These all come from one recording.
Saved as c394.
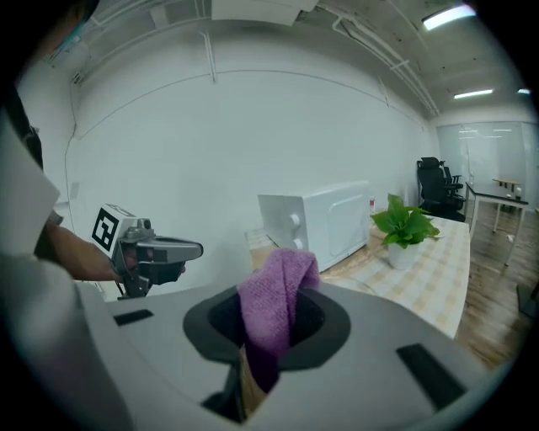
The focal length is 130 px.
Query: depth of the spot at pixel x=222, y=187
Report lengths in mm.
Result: 931 millimeters
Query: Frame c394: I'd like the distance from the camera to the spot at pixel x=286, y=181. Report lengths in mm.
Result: 1053 millimeters
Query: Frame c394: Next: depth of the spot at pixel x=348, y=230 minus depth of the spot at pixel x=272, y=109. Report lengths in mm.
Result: -534 millimeters
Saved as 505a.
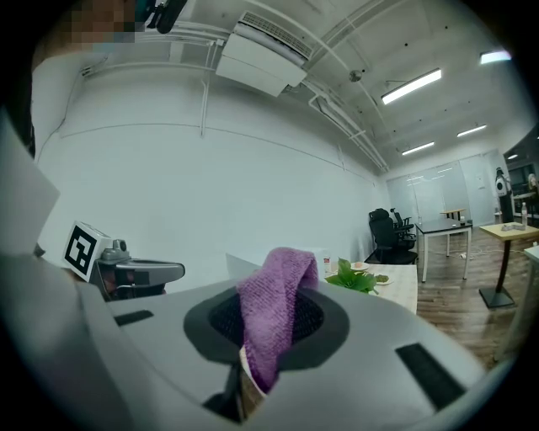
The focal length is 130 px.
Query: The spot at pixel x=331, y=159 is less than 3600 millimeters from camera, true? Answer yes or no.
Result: yes
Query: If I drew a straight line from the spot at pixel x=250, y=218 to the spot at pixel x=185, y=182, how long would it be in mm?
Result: 636 millimeters
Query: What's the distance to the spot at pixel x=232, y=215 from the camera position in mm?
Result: 1074 millimeters
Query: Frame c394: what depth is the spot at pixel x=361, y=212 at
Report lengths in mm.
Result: 385 millimeters
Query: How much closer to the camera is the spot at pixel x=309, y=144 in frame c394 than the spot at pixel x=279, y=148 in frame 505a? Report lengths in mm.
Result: 444 millimeters
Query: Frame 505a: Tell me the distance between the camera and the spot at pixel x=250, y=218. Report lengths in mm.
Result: 1158 millimeters
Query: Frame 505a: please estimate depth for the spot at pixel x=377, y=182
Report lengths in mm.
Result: 4097 millimeters
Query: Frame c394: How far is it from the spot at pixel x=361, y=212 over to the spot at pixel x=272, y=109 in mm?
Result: 1065 millimeters
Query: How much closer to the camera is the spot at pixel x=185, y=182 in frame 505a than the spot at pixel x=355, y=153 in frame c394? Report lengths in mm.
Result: 308 millimeters
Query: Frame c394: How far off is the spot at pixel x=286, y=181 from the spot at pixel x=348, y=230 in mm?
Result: 763 millimeters
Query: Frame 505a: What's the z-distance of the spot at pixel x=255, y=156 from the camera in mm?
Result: 1282 millimeters
